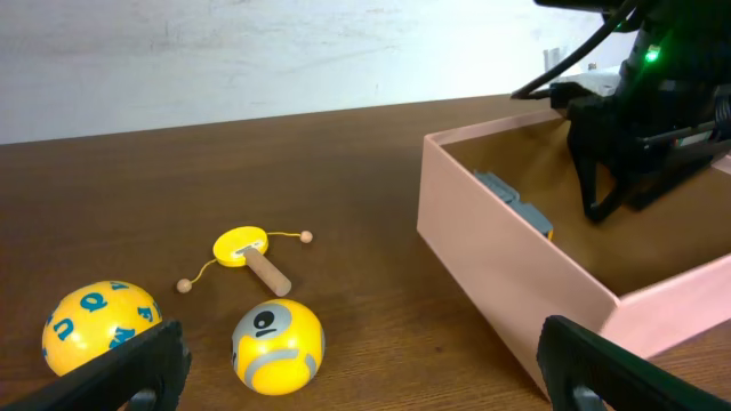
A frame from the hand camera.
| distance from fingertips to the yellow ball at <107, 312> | 20.5 cm |
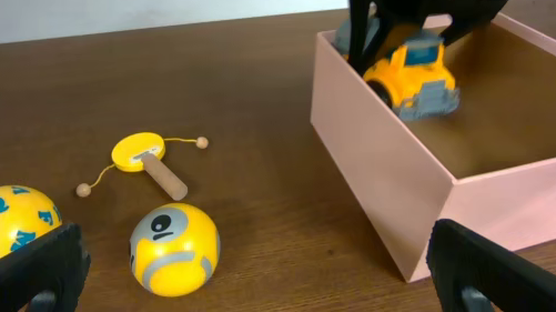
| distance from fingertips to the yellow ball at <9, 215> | 20.5 cm |
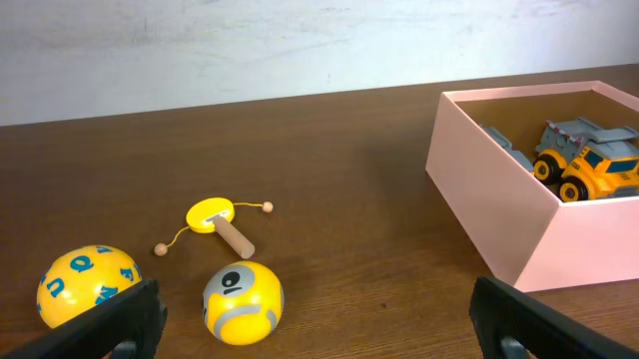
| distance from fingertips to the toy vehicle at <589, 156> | 35.9 cm |
